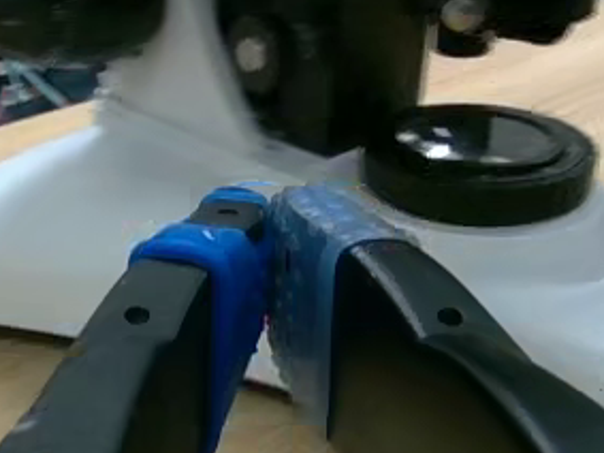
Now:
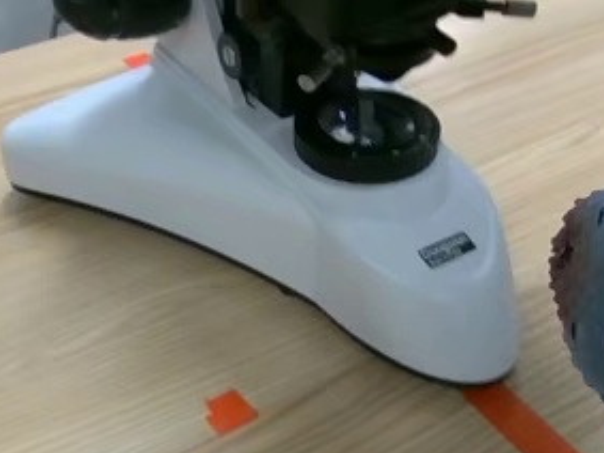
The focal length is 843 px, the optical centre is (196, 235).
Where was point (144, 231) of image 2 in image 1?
hidden
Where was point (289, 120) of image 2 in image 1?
[348, 154]
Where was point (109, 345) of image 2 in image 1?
out of view
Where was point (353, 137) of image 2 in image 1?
[469, 156]
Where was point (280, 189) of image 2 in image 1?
hidden
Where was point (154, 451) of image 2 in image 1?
out of view
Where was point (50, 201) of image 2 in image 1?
out of view
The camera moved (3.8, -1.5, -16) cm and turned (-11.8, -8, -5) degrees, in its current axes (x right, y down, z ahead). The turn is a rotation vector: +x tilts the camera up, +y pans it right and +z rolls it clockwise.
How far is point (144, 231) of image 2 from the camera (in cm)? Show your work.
Match in image 1: hidden, so can't triangulate
Estimated depth: about 45.8 cm
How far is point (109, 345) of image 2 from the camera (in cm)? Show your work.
Match in image 1: out of view, so can't triangulate
Estimated depth: about 39.5 cm
